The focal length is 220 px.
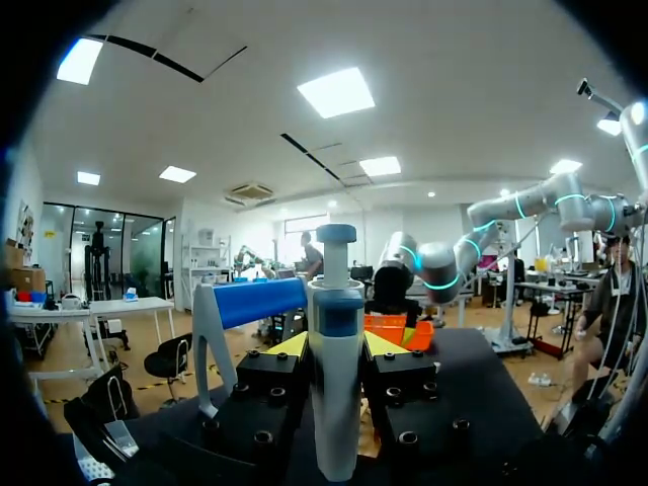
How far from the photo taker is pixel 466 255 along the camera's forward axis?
1.865 ft

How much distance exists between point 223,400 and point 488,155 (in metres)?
3.896

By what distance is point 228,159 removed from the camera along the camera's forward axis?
107.52 inches

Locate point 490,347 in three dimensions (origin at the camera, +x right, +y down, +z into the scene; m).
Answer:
(0.532, 0.321, 0.537)

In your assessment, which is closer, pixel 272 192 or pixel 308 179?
pixel 308 179

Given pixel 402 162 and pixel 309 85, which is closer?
pixel 309 85

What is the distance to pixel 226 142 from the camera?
2.275 m

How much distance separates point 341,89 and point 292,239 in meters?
4.899

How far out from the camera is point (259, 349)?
2358 mm

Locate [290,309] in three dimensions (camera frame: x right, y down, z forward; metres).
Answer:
(-0.095, 0.120, 0.446)

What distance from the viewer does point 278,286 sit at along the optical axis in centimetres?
43.4

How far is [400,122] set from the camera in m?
2.086

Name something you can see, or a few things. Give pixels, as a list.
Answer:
- pipette (334, 406)

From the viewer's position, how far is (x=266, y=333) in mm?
2916

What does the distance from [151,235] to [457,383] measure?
6.334 m

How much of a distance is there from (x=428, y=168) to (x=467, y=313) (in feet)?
9.331

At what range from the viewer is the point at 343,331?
0.082 metres

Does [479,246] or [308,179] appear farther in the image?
[308,179]
